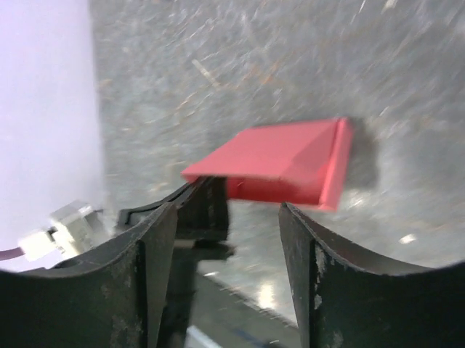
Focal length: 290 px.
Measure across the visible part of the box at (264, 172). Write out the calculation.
Actual size ≈ 8.1 cm
Edge pixels: (261, 201), (271, 125)
Apparent size = √((271 − 261)² + (201 − 125)²) = 77 px
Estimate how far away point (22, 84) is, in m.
0.588
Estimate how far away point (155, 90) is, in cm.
48.1
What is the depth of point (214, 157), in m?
0.284
